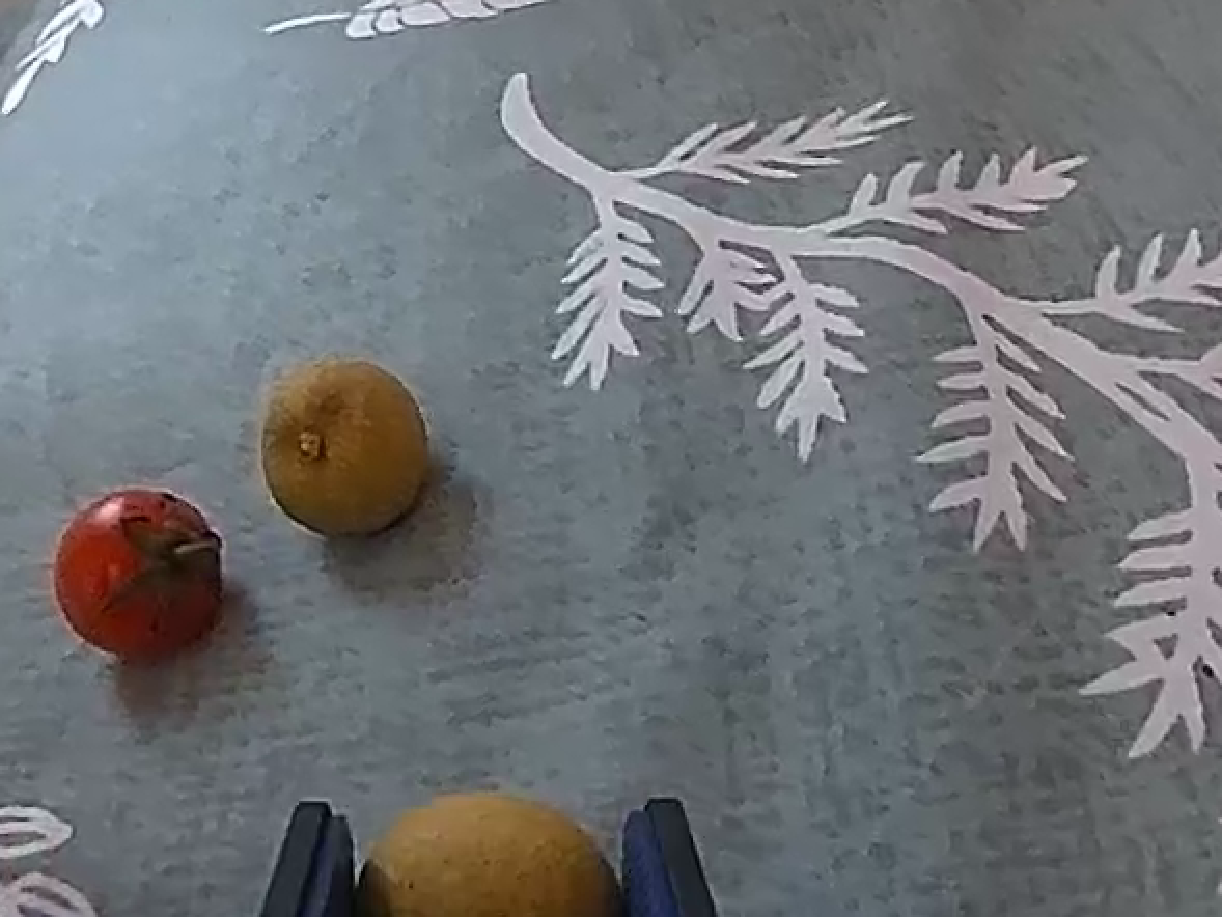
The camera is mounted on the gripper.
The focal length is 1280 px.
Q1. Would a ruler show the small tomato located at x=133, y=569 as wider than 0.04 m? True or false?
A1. false

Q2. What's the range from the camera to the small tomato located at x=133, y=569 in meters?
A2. 0.189

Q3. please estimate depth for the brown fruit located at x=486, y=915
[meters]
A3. 0.112

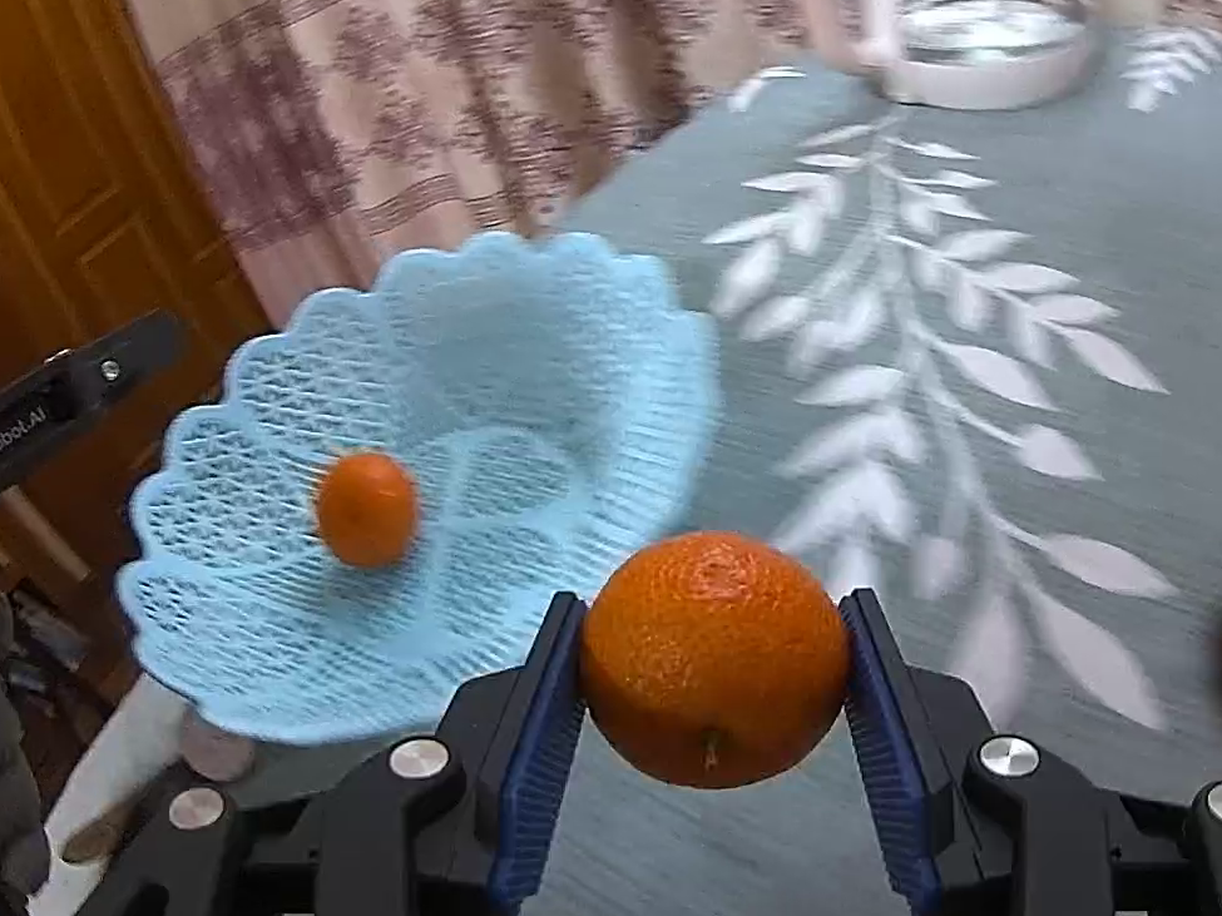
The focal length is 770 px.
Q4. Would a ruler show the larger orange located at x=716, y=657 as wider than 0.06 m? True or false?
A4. false

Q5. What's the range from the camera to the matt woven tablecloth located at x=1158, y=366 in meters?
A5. 0.239

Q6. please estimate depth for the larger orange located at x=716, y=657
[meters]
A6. 0.096

